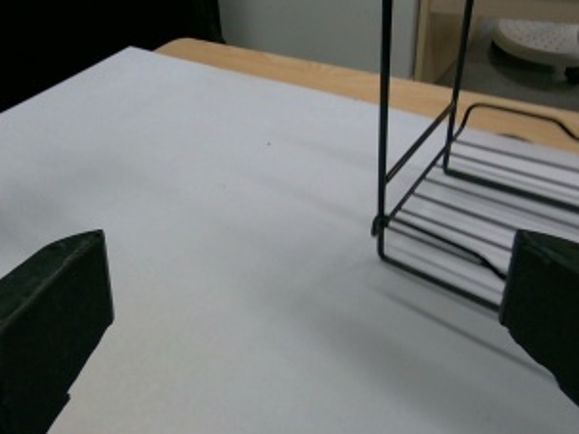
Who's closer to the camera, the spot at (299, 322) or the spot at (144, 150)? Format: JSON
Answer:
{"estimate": "spot at (299, 322)"}
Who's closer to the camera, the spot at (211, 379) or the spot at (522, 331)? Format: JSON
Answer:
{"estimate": "spot at (522, 331)"}
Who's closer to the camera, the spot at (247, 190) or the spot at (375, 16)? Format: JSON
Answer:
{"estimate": "spot at (247, 190)"}
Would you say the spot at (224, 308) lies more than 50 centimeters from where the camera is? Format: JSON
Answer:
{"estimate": false}
